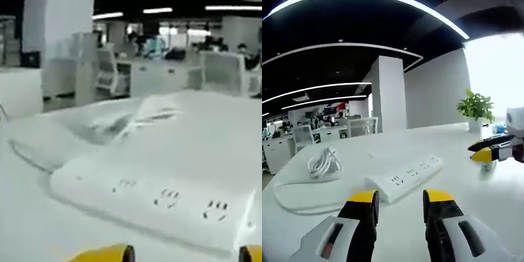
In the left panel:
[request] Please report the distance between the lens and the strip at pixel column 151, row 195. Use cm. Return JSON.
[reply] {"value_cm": 24.9}
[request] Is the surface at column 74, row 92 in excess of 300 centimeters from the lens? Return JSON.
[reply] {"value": true}
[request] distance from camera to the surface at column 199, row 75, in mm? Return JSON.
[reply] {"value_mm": 2542}
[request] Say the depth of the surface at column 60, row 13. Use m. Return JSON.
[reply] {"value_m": 4.260}
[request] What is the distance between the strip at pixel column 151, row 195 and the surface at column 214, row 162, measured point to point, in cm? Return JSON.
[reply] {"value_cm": 16.3}
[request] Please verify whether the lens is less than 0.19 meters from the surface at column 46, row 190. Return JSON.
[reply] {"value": false}
